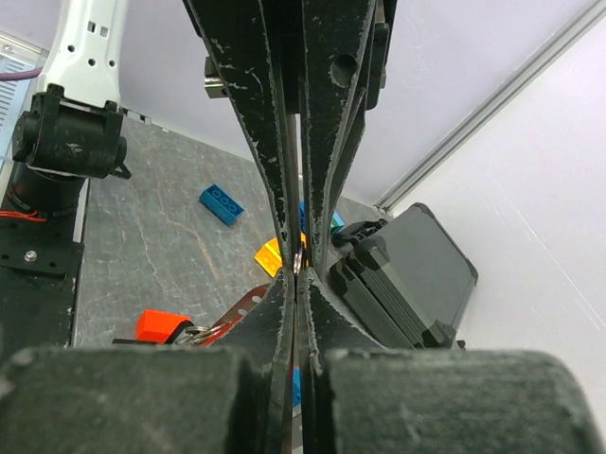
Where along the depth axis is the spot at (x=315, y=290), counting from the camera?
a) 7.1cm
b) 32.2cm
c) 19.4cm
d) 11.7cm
d
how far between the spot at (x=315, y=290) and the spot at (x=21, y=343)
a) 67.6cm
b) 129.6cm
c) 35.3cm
c
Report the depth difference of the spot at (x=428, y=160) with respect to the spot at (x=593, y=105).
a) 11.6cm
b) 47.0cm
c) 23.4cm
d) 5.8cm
c
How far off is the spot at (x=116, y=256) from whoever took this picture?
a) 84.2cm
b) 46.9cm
b
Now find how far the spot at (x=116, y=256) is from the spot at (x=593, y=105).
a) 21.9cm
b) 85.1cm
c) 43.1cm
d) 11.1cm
b
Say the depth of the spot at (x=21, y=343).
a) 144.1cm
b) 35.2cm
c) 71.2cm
b
